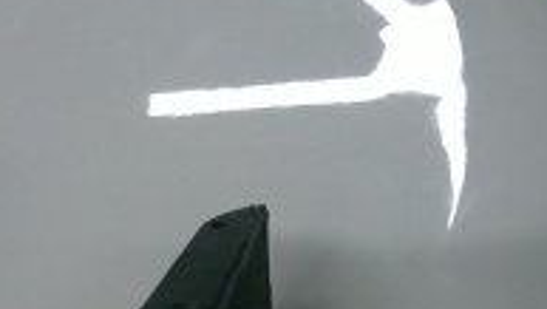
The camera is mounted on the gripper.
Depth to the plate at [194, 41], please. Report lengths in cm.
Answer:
about 15.2 centimeters
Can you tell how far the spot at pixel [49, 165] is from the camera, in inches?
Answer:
about 5.8 inches
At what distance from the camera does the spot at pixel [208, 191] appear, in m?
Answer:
about 0.124 meters
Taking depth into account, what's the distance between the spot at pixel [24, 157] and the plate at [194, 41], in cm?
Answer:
about 4.7 centimeters
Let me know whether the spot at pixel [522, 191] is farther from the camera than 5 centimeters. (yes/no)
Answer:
yes
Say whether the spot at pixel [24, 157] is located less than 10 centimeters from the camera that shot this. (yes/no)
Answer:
no
